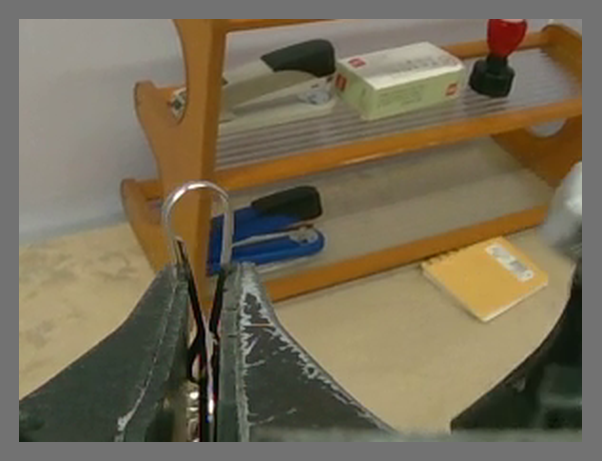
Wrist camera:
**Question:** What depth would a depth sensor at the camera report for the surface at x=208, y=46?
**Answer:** 46.3 centimeters

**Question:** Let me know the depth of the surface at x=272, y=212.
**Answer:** 68.7 centimeters

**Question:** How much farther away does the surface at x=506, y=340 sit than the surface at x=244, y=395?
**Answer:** 60.3 centimeters

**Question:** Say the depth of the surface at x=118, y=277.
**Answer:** 67.7 centimeters

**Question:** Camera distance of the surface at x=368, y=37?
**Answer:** 77.1 centimeters

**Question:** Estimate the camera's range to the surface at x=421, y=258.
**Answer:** 73.9 centimeters

